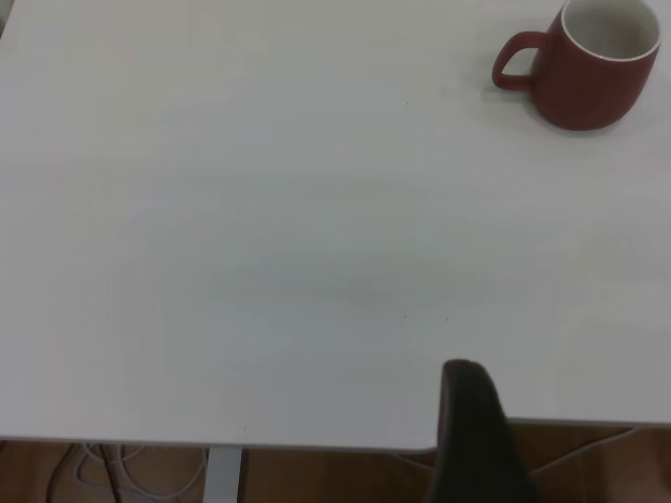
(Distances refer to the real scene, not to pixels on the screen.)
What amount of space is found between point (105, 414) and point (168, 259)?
0.12m

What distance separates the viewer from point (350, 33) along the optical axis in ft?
1.97

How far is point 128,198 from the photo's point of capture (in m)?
0.52

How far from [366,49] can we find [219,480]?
78.6 centimetres

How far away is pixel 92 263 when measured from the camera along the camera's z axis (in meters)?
0.49

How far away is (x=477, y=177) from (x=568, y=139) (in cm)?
8.9

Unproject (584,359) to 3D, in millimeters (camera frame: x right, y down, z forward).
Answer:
(173, 72, 464)

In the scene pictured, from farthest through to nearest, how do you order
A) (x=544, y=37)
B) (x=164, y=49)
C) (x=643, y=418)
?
(x=164, y=49) → (x=544, y=37) → (x=643, y=418)

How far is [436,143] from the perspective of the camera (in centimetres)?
54.6

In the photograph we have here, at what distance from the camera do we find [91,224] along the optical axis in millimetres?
509

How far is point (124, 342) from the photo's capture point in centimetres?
46.7

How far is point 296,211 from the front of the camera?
1.689 feet

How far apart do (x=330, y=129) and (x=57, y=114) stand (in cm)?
23.5

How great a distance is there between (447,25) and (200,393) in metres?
0.40

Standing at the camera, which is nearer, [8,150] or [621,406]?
[621,406]

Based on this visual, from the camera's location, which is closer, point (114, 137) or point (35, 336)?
point (35, 336)

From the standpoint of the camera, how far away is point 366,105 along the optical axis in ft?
1.85

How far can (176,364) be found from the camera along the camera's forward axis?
1.510 ft

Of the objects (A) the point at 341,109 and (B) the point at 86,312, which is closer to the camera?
(B) the point at 86,312

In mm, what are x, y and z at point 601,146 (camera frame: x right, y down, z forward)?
(218, -95, 545)

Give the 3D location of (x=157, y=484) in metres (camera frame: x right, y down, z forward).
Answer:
(-0.323, 0.395, 1.132)

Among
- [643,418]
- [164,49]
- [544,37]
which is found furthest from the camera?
[164,49]
